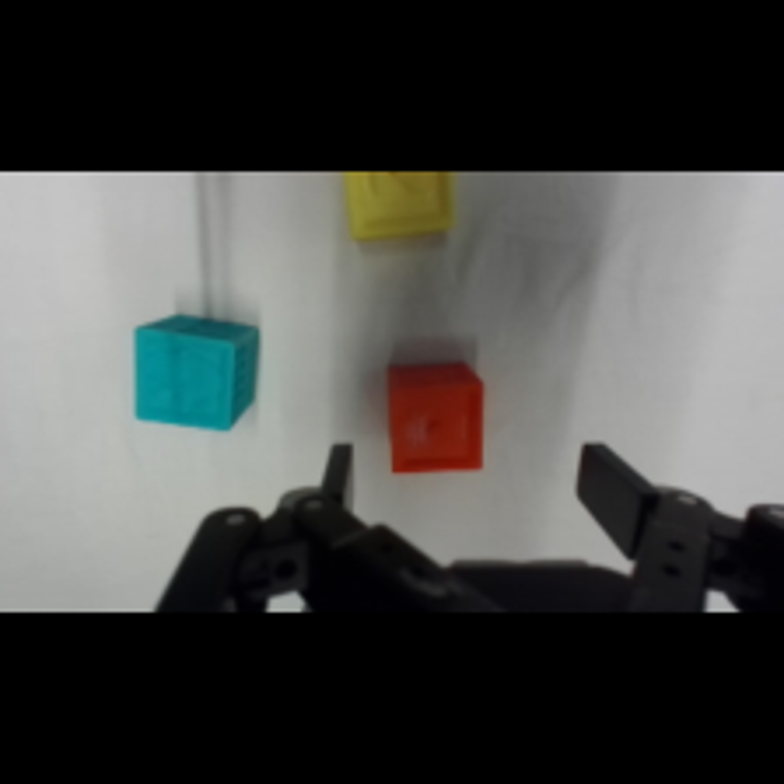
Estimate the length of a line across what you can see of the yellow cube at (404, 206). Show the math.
Physical size ≈ 5.4 cm
Edge pixels: (348, 206), (453, 206)
Size in the image = 453 - 348 = 105 px
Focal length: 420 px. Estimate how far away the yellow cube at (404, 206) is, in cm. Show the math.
Depth = focal length * physical size / size in the image = 420 * 5.4 / 105 = 21.6 cm
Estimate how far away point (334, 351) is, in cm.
29.0
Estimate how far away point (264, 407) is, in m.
0.301
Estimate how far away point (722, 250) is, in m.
0.273
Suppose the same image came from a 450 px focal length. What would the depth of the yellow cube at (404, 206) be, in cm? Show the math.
Depth = focal length * physical size / size in the image = 450 * 5.4 / 105 = 23.1 cm
